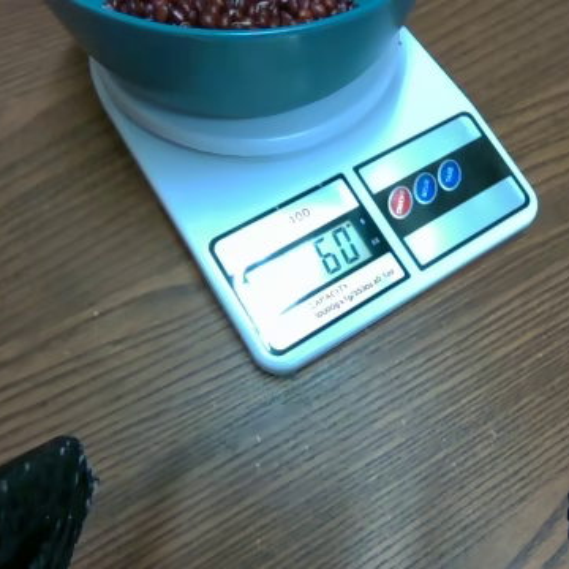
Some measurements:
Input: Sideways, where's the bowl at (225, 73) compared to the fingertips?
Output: That's 3.7 cm left.
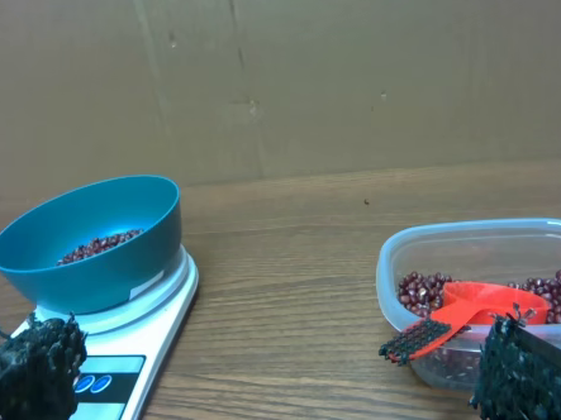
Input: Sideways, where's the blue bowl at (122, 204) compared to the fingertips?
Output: That's 18.5 cm left.
